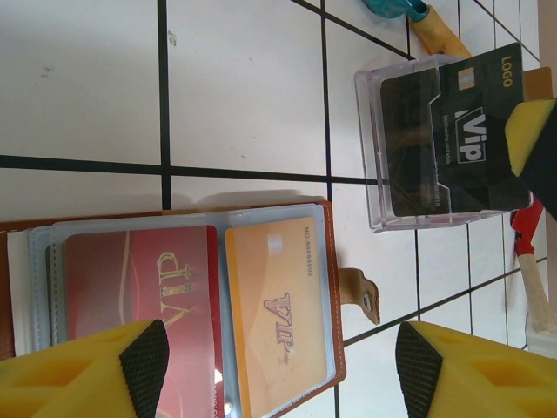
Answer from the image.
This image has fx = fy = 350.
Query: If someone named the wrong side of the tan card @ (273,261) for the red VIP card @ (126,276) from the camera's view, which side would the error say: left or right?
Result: Right.
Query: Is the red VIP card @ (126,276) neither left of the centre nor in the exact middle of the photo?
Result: No.
